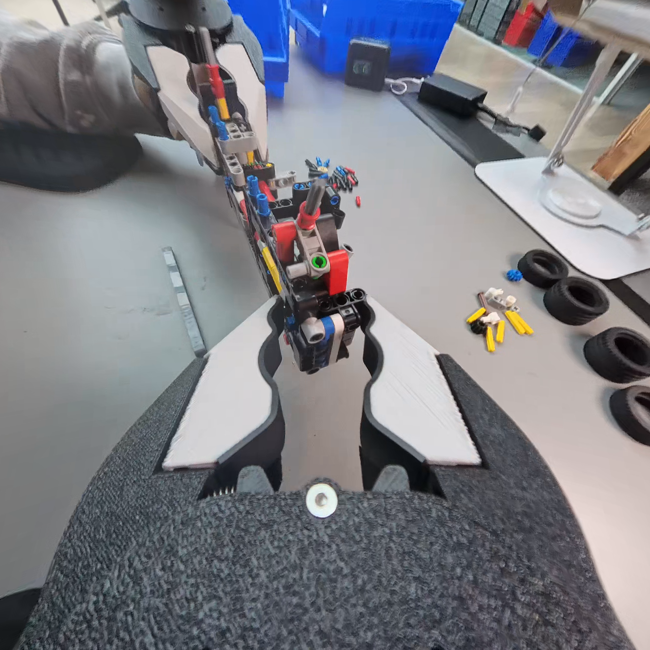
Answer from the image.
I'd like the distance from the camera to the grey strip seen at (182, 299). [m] 0.225 meters.
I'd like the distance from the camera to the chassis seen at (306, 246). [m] 0.107 meters.
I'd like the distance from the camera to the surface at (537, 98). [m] 2.694 meters.
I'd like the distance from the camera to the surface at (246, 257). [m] 0.261 meters.
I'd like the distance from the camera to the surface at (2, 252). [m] 0.236 meters.
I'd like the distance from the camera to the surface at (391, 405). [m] 0.076 meters.
